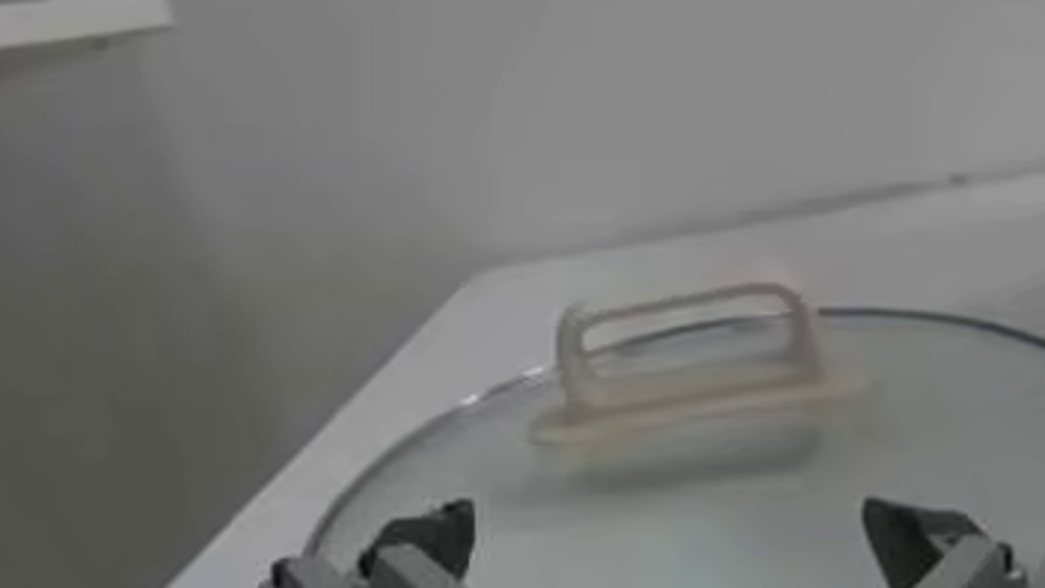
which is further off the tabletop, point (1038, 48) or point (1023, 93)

point (1038, 48)

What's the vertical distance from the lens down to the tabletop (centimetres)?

about 16.0 cm

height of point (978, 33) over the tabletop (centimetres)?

about 9.6 cm

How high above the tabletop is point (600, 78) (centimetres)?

about 11.6 cm

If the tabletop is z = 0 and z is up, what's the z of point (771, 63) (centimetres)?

about 10.3 cm

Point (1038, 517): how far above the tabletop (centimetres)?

about 0.0 cm

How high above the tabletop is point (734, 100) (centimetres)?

about 8.3 cm

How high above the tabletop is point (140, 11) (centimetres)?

about 20.4 cm

